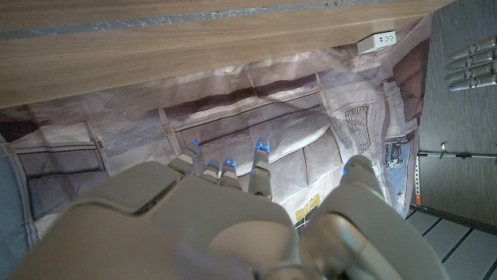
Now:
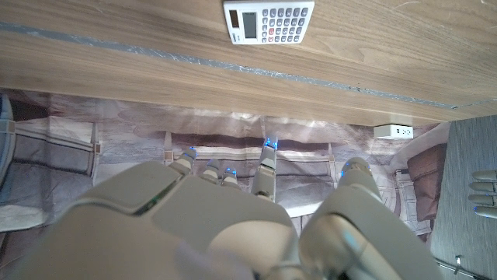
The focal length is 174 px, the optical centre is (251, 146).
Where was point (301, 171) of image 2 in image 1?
[295, 108]
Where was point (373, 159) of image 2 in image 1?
[360, 76]
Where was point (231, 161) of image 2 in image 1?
[228, 118]
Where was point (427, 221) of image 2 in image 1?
[414, 119]
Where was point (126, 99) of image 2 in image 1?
[106, 87]
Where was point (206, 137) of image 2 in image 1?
[197, 102]
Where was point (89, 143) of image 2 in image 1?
[90, 142]
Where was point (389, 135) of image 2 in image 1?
[373, 47]
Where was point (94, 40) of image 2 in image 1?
[56, 27]
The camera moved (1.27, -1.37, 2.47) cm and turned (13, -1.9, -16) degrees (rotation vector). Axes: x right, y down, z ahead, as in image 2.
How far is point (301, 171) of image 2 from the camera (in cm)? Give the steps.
Same point in image 1: (295, 108)
Lens distortion: small
Corrected for the turn = (295, 108) rotated by (-13, 1.9, 16) degrees = (304, 162)
Disparity in y = 162 - 171 = -9 px, too small to triangulate
Estimated depth ≈ 60.8 cm
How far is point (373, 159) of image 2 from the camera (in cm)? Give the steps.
Same point in image 1: (360, 76)
Lens distortion: small, but non-square pixels can throw off triangulation
Estimated depth ≈ 74.2 cm
